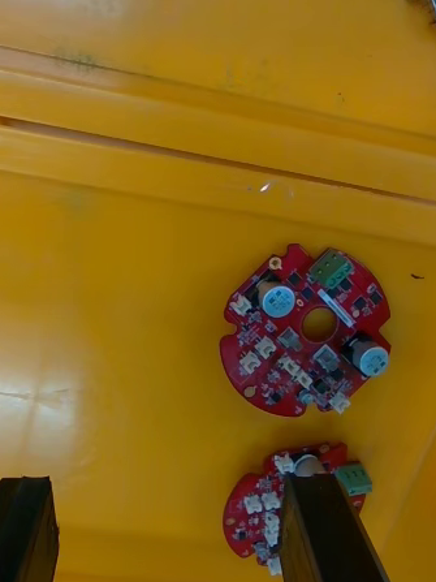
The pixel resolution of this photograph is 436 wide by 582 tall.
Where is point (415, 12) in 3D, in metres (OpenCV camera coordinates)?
(0.086, -0.122, 0.221)

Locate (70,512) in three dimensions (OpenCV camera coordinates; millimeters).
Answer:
(-90, 135, 315)

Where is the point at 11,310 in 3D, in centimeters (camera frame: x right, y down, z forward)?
(-10.6, 1.0, 25.5)

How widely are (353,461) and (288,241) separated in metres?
0.149

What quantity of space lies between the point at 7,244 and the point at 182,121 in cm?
12.3

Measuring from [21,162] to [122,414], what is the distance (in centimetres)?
16.8

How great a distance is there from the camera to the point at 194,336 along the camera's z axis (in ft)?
0.897

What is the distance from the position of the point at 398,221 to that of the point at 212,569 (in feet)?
0.882

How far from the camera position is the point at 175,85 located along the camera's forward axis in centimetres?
21.9

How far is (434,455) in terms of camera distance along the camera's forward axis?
0.325m

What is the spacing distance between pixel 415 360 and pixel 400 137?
0.417 ft

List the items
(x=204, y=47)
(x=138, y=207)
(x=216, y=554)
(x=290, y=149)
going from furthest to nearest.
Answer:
1. (x=216, y=554)
2. (x=138, y=207)
3. (x=204, y=47)
4. (x=290, y=149)

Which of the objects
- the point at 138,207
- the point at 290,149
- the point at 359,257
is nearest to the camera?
the point at 290,149

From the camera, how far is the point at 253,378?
271mm

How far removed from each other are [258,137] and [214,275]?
10.1cm

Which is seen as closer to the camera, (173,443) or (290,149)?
(290,149)

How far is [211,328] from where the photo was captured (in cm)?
27.3

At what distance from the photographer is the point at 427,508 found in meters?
0.328

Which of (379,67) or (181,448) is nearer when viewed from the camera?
(379,67)

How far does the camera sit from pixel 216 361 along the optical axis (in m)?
0.281

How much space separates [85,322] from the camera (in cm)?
26.3

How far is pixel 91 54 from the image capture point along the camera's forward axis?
210mm
